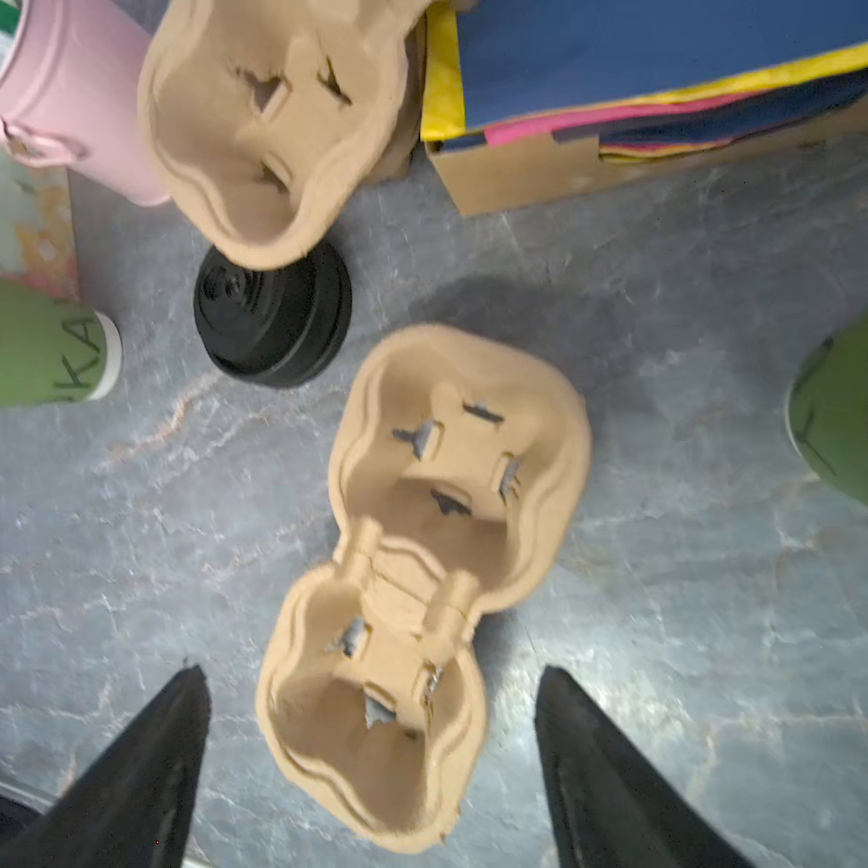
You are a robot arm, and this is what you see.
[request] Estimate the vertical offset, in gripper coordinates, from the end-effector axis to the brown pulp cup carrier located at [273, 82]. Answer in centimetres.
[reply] up 11.6 cm
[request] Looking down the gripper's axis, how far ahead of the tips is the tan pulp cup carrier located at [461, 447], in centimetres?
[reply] 15.4 cm
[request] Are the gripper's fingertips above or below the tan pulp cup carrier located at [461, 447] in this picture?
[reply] below
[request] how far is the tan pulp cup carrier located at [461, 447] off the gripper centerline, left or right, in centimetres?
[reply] right 4.9 cm
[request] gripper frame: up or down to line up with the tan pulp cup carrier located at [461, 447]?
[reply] down
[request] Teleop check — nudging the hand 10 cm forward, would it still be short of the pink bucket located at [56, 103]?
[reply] yes
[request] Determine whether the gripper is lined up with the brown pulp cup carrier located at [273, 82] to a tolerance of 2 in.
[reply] no
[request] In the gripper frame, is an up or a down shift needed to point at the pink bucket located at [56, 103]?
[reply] up
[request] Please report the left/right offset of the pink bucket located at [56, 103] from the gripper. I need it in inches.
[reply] left 6.2 in
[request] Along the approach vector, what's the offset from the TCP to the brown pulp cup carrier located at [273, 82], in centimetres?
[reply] 20.6 cm
